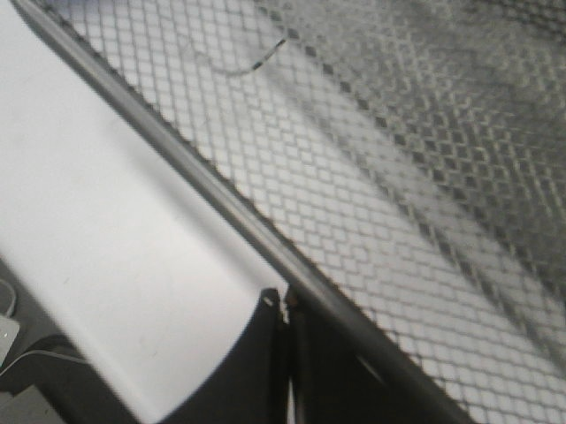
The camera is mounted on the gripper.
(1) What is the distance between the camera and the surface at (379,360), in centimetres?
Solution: 10.3cm
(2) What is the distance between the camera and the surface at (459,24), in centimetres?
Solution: 22.5cm
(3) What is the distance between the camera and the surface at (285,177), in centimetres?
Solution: 20.7cm
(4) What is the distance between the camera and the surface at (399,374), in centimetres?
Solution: 10.2cm
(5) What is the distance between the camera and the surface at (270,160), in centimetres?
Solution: 20.8cm
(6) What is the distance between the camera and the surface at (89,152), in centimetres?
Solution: 18.9cm
